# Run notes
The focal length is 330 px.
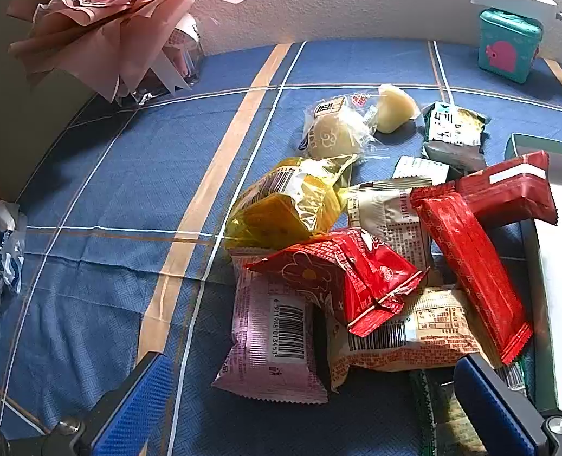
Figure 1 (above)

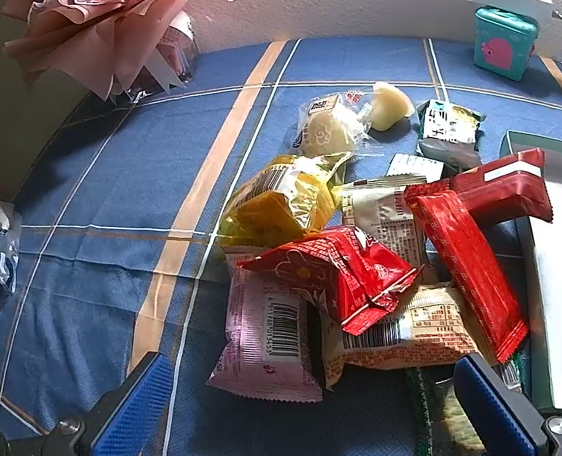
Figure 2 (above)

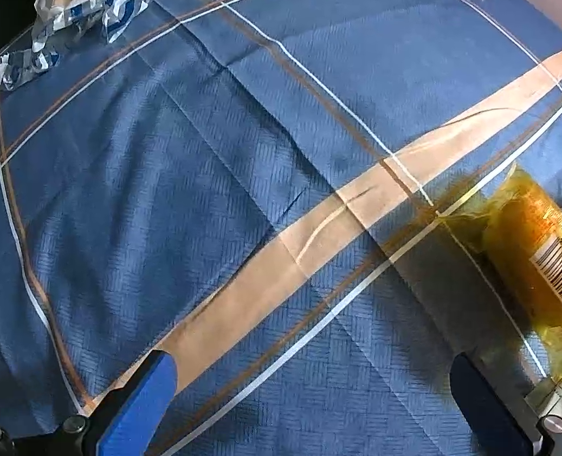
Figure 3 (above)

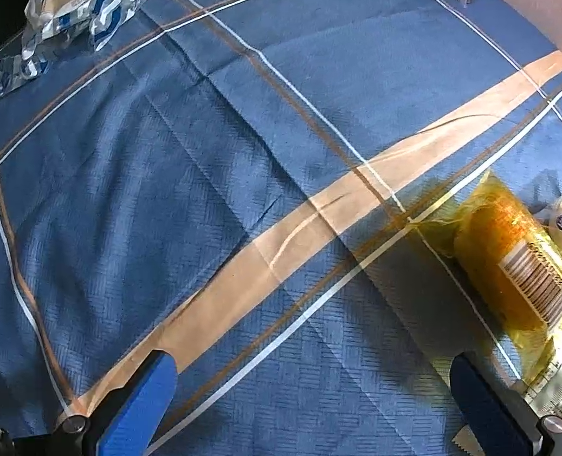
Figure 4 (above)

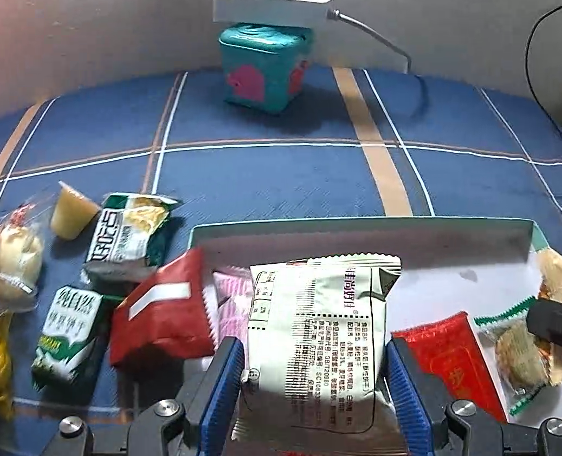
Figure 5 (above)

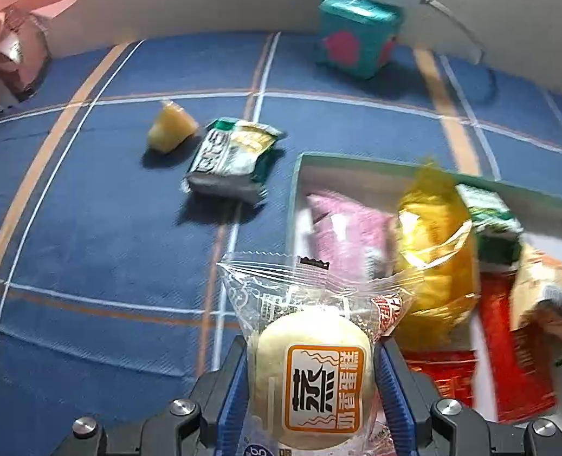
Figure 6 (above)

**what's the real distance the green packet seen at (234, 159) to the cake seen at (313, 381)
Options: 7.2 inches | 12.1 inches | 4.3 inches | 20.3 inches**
7.2 inches

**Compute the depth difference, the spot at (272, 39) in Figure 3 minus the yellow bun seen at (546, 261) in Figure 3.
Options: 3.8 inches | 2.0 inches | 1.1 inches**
3.8 inches

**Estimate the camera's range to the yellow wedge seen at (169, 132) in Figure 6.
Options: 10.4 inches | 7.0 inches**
10.4 inches

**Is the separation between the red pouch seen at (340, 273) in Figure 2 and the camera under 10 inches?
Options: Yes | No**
Yes

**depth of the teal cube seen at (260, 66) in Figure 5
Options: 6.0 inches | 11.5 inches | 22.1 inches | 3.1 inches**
11.5 inches

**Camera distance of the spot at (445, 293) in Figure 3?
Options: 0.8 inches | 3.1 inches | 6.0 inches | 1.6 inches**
6.0 inches

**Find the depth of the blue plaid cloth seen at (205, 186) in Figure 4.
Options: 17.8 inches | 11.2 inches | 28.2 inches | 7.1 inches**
7.1 inches

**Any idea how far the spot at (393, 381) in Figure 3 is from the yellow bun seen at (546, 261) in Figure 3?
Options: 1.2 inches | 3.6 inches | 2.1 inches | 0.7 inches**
3.6 inches

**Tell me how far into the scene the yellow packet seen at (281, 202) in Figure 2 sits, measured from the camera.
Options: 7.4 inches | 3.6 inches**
7.4 inches

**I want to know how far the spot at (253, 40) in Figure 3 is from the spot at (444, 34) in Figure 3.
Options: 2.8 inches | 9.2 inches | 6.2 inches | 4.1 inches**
6.2 inches

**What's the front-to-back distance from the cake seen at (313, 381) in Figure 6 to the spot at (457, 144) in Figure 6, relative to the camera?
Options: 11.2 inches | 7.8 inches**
7.8 inches

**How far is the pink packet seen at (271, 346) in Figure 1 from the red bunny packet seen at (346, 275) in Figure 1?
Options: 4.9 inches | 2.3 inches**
2.3 inches

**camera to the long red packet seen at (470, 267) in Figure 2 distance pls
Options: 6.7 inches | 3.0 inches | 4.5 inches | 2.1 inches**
6.7 inches

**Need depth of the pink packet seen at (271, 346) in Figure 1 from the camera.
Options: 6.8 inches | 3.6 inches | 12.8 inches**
6.8 inches

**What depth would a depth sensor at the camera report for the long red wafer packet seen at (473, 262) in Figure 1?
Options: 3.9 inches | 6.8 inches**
6.8 inches

